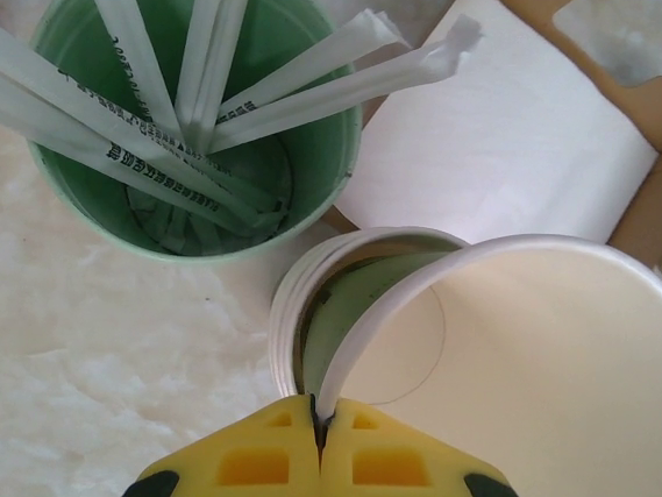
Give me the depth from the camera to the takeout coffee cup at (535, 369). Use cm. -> 14.2 centimetres.
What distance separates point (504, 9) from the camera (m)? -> 0.329 metres.
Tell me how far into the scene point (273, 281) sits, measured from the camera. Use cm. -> 30.4 centimetres.
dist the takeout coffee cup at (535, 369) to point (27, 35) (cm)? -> 32.6 centimetres.
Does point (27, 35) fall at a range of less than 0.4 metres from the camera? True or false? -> True.
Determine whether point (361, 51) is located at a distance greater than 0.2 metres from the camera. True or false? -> False.
